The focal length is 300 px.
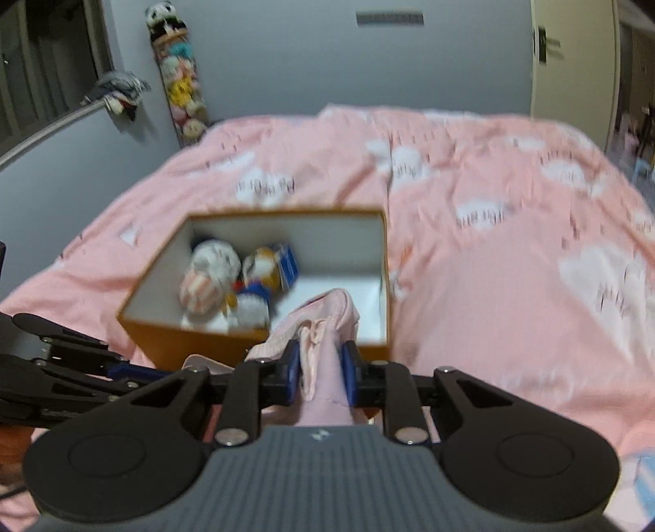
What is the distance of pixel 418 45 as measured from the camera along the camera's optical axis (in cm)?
144.4

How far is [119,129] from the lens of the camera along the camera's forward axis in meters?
1.377

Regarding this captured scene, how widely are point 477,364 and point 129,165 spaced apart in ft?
6.547

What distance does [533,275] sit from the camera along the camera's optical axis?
0.783ft

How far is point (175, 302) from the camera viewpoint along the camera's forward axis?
0.396 metres

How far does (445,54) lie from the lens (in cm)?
143.7

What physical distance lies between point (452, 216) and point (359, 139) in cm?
29.7

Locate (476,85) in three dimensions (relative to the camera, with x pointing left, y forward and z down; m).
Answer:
(-0.922, 1.503, -1.144)

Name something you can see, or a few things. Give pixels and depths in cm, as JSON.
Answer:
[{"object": "bed", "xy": [491, 245], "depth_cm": 29.1}]

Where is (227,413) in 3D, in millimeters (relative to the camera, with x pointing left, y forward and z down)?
(24, 64, 35)

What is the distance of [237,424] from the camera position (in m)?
0.060

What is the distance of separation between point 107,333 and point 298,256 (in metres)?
0.301

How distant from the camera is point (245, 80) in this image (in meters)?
1.736

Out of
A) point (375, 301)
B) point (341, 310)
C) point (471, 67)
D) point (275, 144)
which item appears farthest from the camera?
point (471, 67)

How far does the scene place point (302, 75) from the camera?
66.43 inches

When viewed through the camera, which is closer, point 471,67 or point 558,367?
point 558,367

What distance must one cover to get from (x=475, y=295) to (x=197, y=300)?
0.343 metres
